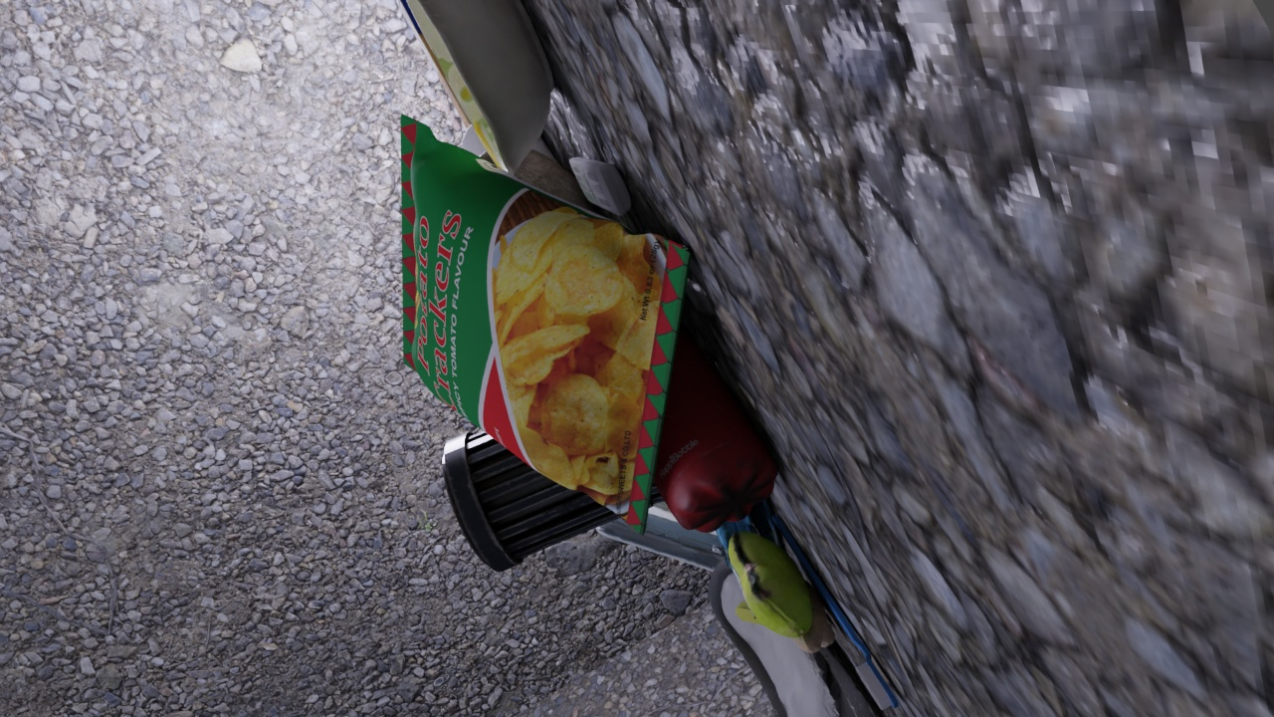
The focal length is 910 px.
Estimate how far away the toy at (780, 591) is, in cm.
70.6
